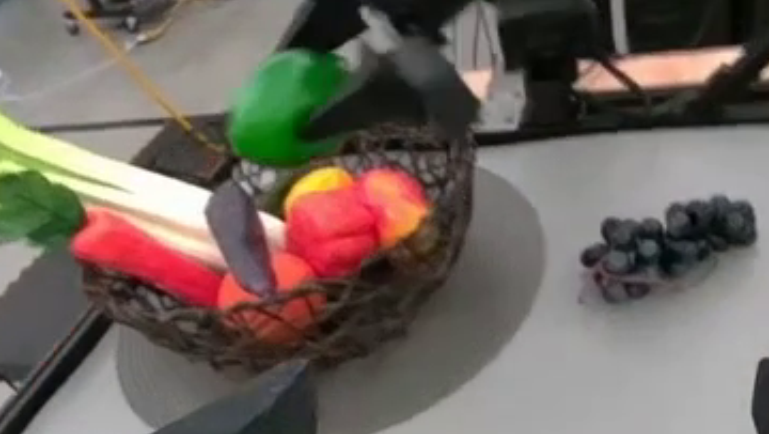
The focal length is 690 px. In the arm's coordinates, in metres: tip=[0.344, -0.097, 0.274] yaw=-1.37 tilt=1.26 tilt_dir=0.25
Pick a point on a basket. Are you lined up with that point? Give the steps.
Basket: pixel (398, 264)
Going straight down, the gripper lands: below the image
Offset right in the image: about -0.083 m
Offset up in the image: about 0.280 m
Image right, in the arm's axes = (cos(yaw), sin(yaw)) = (cos(-1.37), sin(-1.37)) = (0.199, -0.980)
Image up, in the arm's axes = (-sin(yaw), cos(yaw)) = (0.980, 0.199)
Move = offset right * image right + offset up * image up = -0.083 * (0.199, -0.980) + 0.280 * (0.980, 0.199) = (0.258, 0.137) m
Target = tip + move = (0.344, -0.097) + (0.258, 0.137) = (0.602, 0.040) m
Length of the move = sqrt(0.258^2 + 0.137^2) = 0.292 m
Lined up (within 0.02 m)? 0.292 >= 0.02, so no
